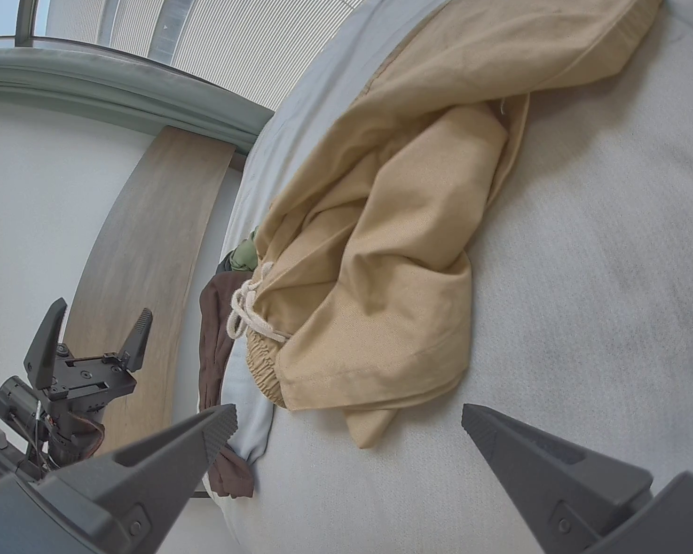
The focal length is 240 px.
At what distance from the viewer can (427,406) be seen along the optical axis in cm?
12.3

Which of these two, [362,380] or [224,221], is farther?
[224,221]

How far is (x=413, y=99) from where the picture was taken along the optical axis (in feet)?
0.344

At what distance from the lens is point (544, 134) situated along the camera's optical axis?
9.9cm

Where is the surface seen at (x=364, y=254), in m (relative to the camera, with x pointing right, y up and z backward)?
(0.010, 0.013, -0.136)

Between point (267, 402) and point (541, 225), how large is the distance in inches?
12.31

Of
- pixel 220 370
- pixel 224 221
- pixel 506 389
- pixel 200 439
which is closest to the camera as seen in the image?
pixel 200 439

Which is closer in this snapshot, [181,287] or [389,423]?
[389,423]

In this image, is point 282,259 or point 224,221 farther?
point 224,221

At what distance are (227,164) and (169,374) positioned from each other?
95.1 cm

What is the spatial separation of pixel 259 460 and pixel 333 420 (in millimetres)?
187

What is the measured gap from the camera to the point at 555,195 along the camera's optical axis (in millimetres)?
93

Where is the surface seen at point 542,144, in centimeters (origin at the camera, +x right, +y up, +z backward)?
(10.6, 7.3, -10.0)

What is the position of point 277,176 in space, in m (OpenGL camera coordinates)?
(-0.143, 0.207, -0.473)

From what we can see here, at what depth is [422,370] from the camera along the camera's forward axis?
111mm

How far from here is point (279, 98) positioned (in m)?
0.988

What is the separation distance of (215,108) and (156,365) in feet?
3.521

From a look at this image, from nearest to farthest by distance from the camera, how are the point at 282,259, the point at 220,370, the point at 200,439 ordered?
the point at 200,439, the point at 282,259, the point at 220,370

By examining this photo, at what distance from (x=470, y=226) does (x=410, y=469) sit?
0.454 ft

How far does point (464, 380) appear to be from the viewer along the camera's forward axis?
0.364ft

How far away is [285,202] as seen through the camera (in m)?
0.178

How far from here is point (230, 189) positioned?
3.442ft

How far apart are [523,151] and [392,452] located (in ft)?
0.640
